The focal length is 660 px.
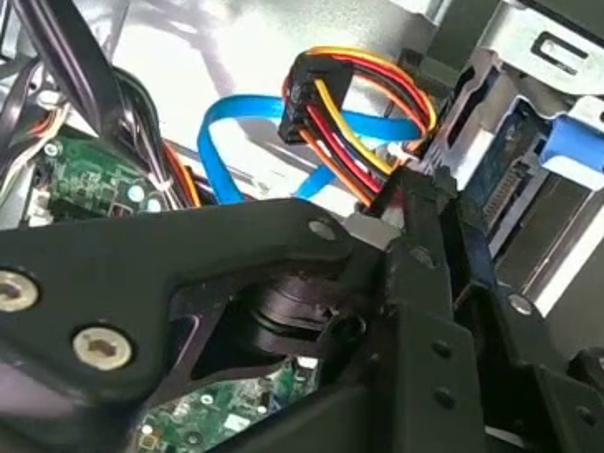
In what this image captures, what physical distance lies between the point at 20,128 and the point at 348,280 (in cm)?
21.4

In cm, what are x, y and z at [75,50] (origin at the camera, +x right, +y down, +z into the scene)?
(-6.2, -4.9, 19.4)

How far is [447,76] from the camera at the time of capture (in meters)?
0.141

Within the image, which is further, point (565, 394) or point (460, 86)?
point (460, 86)

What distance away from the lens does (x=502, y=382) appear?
0.104m

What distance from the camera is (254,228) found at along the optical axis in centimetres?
10.4

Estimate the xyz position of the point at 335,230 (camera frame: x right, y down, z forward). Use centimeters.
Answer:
(0.6, 0.1, 11.4)

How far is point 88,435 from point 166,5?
10.70 inches

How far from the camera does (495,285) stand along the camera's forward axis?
125mm

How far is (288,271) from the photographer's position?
10.4cm

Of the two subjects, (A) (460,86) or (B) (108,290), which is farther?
(A) (460,86)

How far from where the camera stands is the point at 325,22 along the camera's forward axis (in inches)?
11.96

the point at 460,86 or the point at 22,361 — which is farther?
the point at 460,86

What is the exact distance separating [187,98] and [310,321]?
235 mm

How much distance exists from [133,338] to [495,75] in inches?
5.97

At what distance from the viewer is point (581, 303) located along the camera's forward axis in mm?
267

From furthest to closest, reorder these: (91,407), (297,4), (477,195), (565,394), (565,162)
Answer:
(297,4), (477,195), (565,162), (565,394), (91,407)

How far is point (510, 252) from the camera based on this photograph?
17.6 cm

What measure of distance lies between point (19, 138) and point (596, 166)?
228 mm

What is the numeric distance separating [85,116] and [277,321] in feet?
0.439

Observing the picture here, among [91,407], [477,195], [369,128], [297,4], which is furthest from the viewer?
[297,4]

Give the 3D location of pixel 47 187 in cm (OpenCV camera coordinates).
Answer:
(-12.2, -1.9, 33.7)

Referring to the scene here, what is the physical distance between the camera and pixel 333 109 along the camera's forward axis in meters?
0.169
